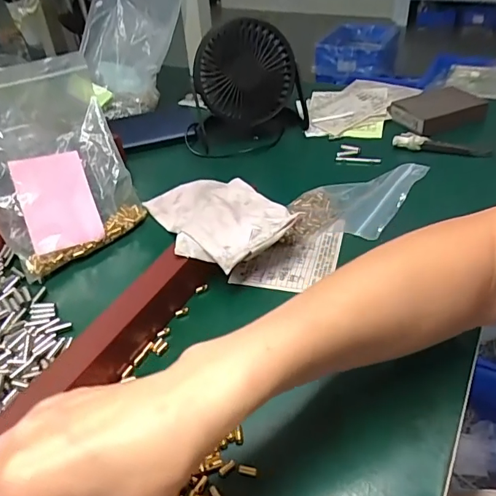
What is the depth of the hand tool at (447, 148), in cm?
55.3
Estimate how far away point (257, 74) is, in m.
0.55
